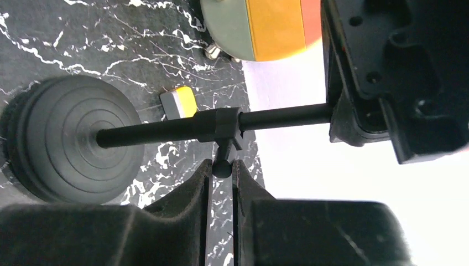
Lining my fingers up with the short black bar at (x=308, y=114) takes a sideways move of 5.0cm right.
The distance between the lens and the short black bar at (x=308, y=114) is 13.8cm.
